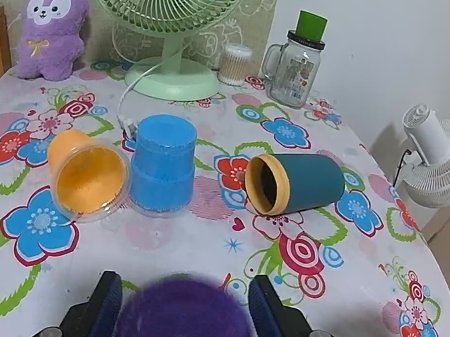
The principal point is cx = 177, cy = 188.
[request] I need the 3D location of the blue cup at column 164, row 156 in the camera's coordinate frame (x right, y forward, z up). What is it in cm?
[reply] (-1.5, 24.6, 3.9)
